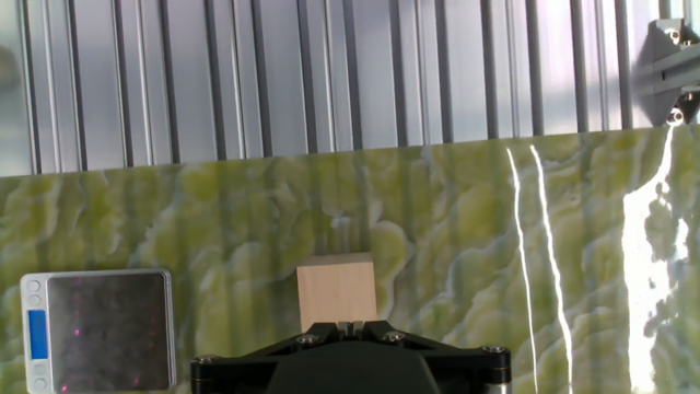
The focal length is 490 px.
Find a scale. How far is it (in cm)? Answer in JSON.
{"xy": [101, 331], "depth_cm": 41.9}
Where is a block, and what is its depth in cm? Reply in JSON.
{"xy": [336, 290], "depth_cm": 38.0}
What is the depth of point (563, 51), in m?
0.438
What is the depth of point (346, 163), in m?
0.434
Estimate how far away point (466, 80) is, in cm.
43.6
